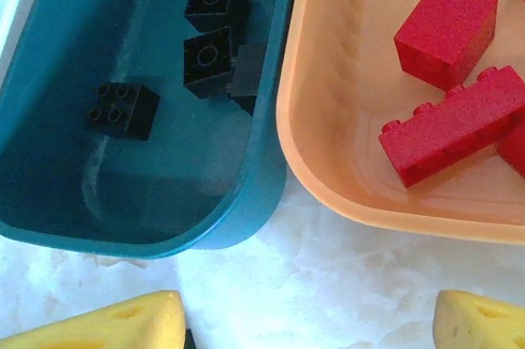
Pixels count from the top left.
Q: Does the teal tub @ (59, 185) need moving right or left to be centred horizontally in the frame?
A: right
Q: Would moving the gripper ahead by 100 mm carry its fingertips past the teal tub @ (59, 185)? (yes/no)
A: No
